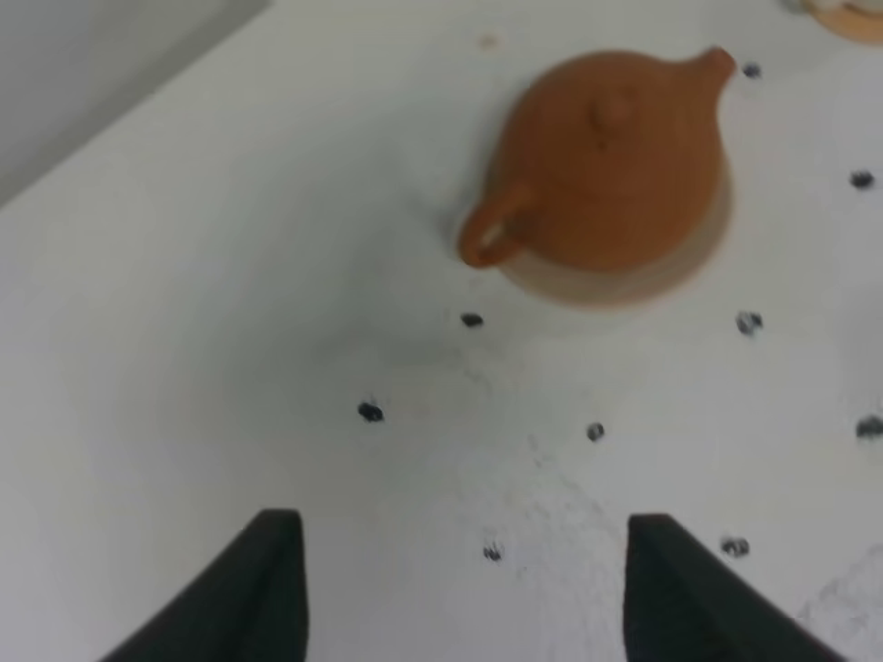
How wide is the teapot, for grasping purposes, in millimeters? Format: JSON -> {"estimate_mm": 92}
